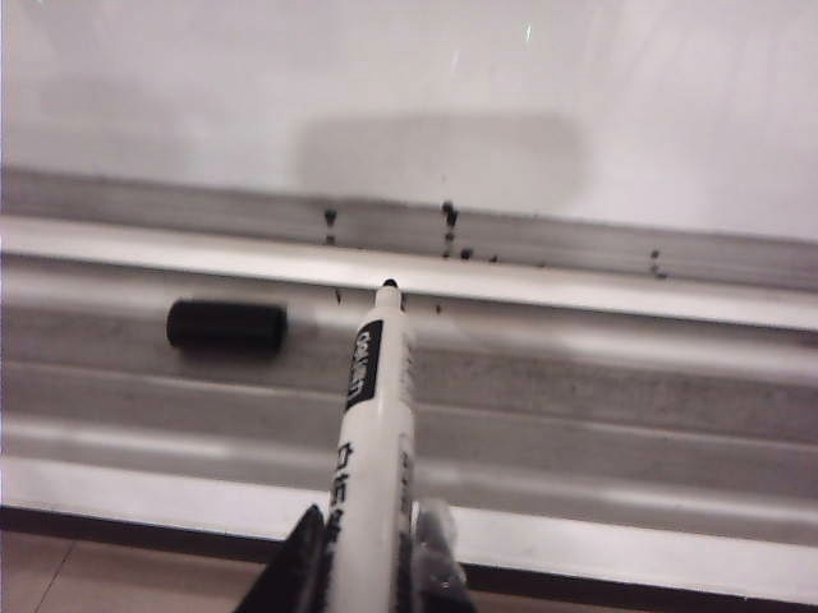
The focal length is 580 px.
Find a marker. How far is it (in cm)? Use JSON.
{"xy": [371, 409], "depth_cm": 11.5}
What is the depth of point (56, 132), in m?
0.170
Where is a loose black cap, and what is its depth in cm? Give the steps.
Location: (226, 325)
Opposite edges: (166, 323), (285, 329)
Span in pixels = √((285 − 166)² + (329 − 323)²) = 119 px
Physical span ≈ 3.6 cm
Distance = focal length × physical span ÷ span in pixels = 580 × 3.6 ÷ 119 = 17.5 cm
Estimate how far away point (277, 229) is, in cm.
18.1
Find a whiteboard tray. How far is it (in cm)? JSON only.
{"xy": [614, 383], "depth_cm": 17.4}
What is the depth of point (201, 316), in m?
0.177
